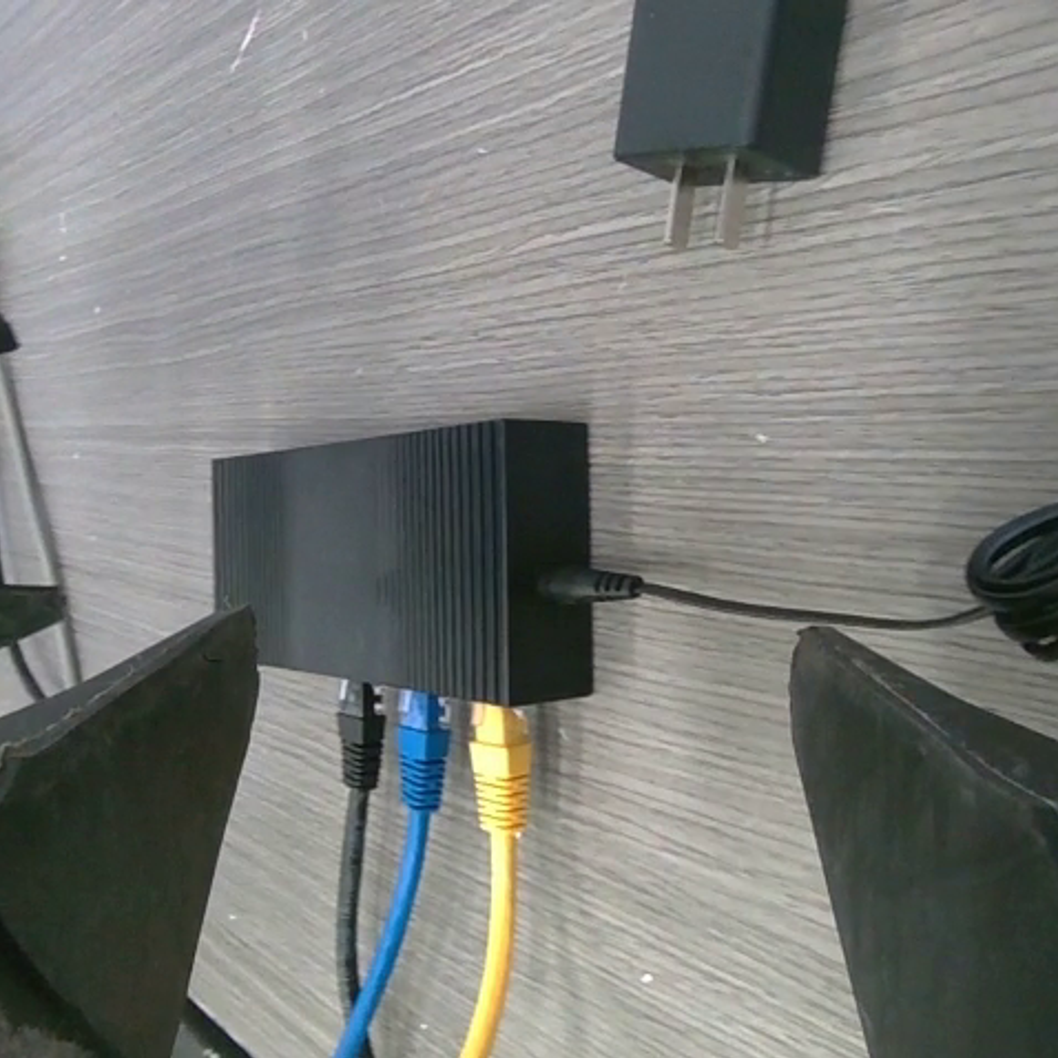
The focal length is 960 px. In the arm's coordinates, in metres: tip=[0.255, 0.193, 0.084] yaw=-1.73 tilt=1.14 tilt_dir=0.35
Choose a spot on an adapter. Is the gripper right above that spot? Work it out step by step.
Adapter: pixel (731, 65)
Spot straight below the gripper: (741, 627)
Error right in the picture ≈ 0.012 m
Error up in the picture ≈ 0.103 m
Picture right, in the arm's axes = (cos(yaw), sin(yaw)) = (cos(-1.73), sin(-1.73)) = (-0.159, -0.987)
Picture up, in the arm's axes = (-sin(yaw), cos(yaw)) = (0.987, -0.159)
Move = error right · picture right + error up · picture up = 0.012 · (-0.159, -0.987) + 0.103 · (0.987, -0.159) = (0.100, -0.028) m
Goal = tip + move = (0.255, 0.193) + (0.100, -0.028) = (0.355, 0.165) m
Distance to move = √(0.100² + (-0.028)²) = 0.104 m
Lined up (within 0.02 m)? 0.104 ≥ 0.02, so no
